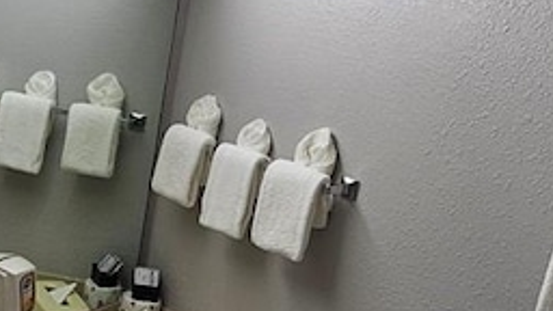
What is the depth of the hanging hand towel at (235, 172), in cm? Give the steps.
Edges: (258, 119), (222, 236)
True span ≈ 30.1 cm
Apparent span = √((258 - 222)² + (236 - 119)²) = 122 px
Focal length ≈ 680 px
Depth = focal length · true span / apparent span = 680 · 30.1 / 122 = 167.8 cm
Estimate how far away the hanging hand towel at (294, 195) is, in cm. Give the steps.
Edges: (323, 127), (284, 259)
True span ≈ 31.6 cm
Apparent span = √((323 - 284)² + (259 - 127)²) = 138 px
Depth = focal length · true span / apparent span = 680 · 31.6 / 138 = 155.7 cm
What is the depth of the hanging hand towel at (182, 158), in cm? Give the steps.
Edges: (208, 94), (171, 204)
True span ≈ 30.8 cm
Apparent span = √((208 - 171)² + (204 - 94)²) = 116 px
Depth = focal length · true span / apparent span = 680 · 30.8 / 116 = 180.6 cm
